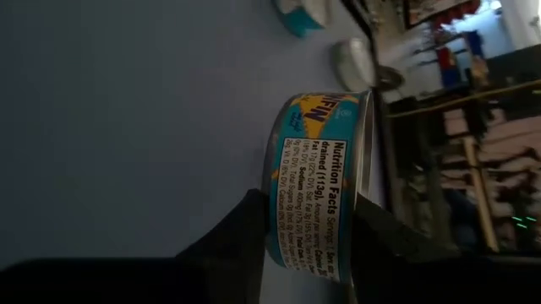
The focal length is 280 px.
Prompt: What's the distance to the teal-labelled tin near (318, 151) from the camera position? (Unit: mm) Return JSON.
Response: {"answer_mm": 93}

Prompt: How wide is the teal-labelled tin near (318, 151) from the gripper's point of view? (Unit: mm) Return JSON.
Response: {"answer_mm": 32}

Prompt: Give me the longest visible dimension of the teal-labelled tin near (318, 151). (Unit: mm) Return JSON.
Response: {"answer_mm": 69}

